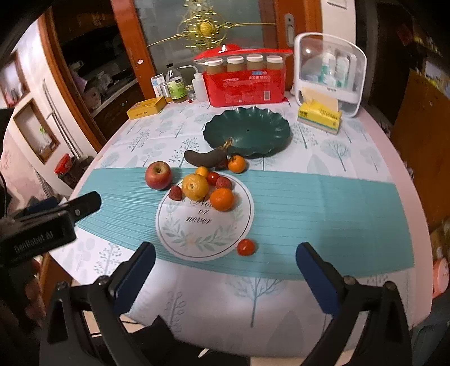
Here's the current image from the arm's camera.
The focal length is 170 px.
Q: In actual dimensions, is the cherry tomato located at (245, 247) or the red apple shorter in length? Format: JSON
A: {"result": "cherry tomato"}
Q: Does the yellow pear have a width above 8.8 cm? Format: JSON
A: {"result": false}
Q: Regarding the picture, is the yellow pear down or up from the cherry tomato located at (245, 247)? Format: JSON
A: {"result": "up"}
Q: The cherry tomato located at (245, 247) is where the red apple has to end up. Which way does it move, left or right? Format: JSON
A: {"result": "right"}
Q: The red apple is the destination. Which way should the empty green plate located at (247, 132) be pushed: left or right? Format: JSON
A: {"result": "left"}
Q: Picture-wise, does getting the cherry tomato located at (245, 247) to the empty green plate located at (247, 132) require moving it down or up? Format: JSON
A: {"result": "up"}
